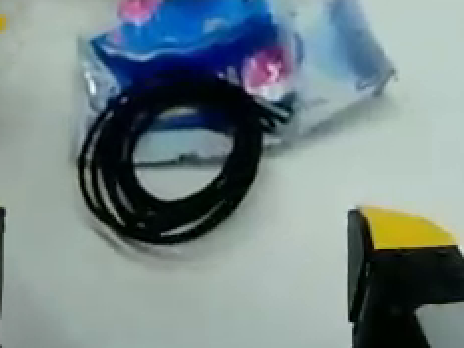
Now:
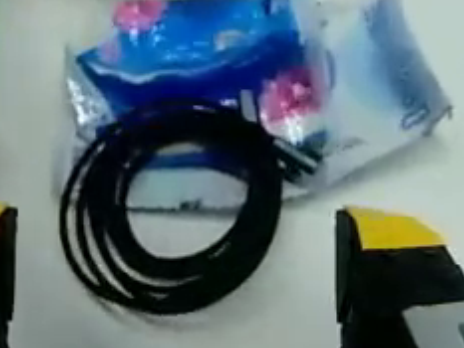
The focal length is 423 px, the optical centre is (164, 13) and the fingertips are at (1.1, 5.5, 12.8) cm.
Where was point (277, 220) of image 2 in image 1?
[258, 164]
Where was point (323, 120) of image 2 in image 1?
[293, 84]
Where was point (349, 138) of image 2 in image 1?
[314, 98]
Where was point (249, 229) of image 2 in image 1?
[235, 173]
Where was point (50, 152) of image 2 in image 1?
[67, 120]
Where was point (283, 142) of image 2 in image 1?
[260, 99]
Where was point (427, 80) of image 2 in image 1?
[376, 51]
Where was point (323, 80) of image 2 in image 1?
[292, 54]
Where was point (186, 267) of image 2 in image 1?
[183, 206]
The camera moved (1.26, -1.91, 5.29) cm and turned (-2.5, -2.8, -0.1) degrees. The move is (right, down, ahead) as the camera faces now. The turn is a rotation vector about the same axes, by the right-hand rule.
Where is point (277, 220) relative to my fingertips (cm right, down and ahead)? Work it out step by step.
In image 1: (258, 164)
Lens distortion: too large to triangulate
Depth by eye: about 15.9 cm
Right of the camera: about 4.8 cm
Down from the camera: about 8.8 cm
From the fingertips = (right, down, depth) - fingertips = (4.8, 8.8, 15.9) - (1.1, 5.5, 12.8) = (3.7, 3.3, 3.1) cm
Between the fingers? no
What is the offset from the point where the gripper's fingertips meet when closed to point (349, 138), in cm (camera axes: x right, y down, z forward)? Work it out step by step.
In image 1: (314, 98)
Lens distortion: too large to triangulate
Depth by eye: about 18.2 cm
Right of the camera: about 8.8 cm
Down from the camera: about 6.0 cm
From the fingertips = (right, down, depth) - fingertips = (8.8, 6.0, 18.2) - (1.1, 5.5, 12.8) = (7.7, 0.5, 5.4) cm
Between the fingers? no
